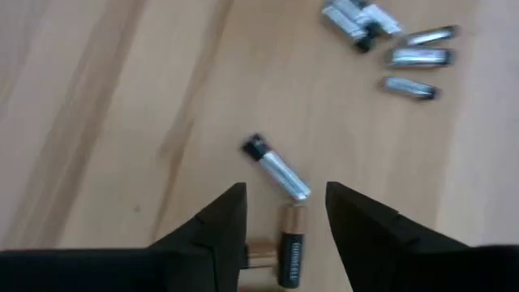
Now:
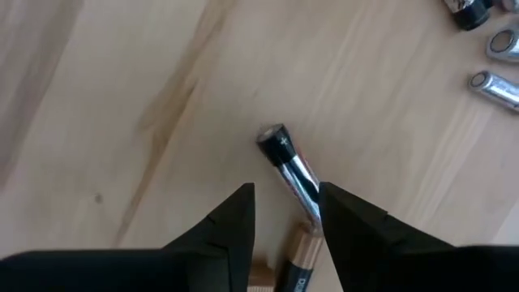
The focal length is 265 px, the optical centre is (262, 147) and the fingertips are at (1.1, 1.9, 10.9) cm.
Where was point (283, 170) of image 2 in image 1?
[261, 163]
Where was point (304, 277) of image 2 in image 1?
[297, 241]
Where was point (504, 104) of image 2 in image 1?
[409, 95]
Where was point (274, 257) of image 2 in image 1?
[273, 236]
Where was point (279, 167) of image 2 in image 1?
[258, 162]
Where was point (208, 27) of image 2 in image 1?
[197, 80]
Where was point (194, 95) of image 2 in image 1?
[195, 125]
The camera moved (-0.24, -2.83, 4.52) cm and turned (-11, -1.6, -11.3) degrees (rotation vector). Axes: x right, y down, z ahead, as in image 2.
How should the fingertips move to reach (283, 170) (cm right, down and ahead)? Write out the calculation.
Same point in image 1: (261, 163)
Lens distortion: small
Corrected for the turn = (261, 163) rotated by (11, 1.6, 11.3) degrees = (270, 112)
Parallax in y = 112 - 170 = -58 px
Pixels from centre = 112 - 147 = -35 px
Depth = (focal length · move down - pixels from centre · move ahead) / parallax = (265 · (-2.83) - (-35) · 4.52) / (-58) = (-749.95 - (-158.2)) / (-58) = -591.75 / (-58) = 10.2 cm
Right of the camera = (x - centre x) · depth / focal length = (283 - 262) · 10.2 / 265 = 0.8 cm
Down from the camera = (y - centre y) · depth / focal length = (170 - 147) · 10.2 / 265 = 0.9 cm
From the fingertips = (right, down, depth) - fingertips = (0.8, 0.9, 10.2) - (1.1, 1.9, 10.9) = (-0.3, -1.0, -0.7) cm
Is that point where the fingertips would close? maybe
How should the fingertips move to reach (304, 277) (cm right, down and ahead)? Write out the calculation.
Same point in image 1: (297, 241)
Lens distortion: small
Corrected for the turn = (297, 241) rotated by (11, 1.6, 11.3) degrees = (289, 193)
Parallax in y = 193 - 277 = -84 px
Pixels from centre = 193 - 147 = 46 px
Depth = (focal length · move down - pixels from centre · move ahead) / parallax = (265 · (-2.83) - 46 · 4.52) / (-84) = (-749.95 - 207.92) / (-84) = -957.87 / (-84) = 11.4 cm
Right of the camera = (x - centre x) · depth / focal length = (304 - 262) · 11.4 / 265 = 1.8 cm
Down from the camera = (y - centre y) · depth / focal length = (277 - 147) · 11.4 / 265 = 5.6 cm
From the fingertips = (right, down, depth) - fingertips = (1.8, 5.6, 11.4) - (1.1, 1.9, 10.9) = (0.7, 3.7, 0.5) cm
Is that point where the fingertips would close? no
